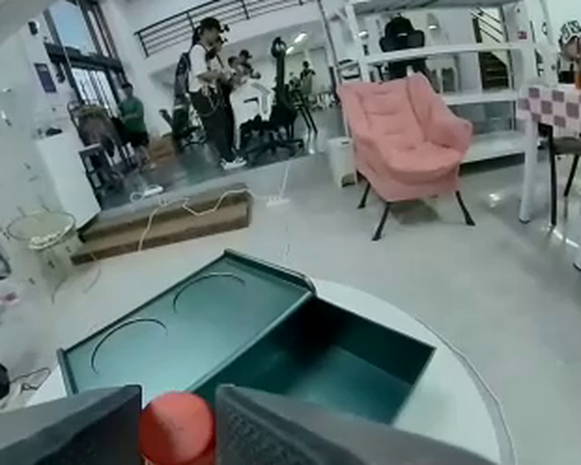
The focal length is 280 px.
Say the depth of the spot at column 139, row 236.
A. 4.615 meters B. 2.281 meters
B
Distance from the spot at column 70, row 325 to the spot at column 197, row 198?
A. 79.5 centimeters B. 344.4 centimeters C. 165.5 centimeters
C
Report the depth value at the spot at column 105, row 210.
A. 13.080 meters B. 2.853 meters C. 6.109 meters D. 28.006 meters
B
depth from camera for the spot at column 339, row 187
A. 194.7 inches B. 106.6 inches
B
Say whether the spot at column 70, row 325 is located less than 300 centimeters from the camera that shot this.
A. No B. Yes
B
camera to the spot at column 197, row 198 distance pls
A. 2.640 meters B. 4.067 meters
A
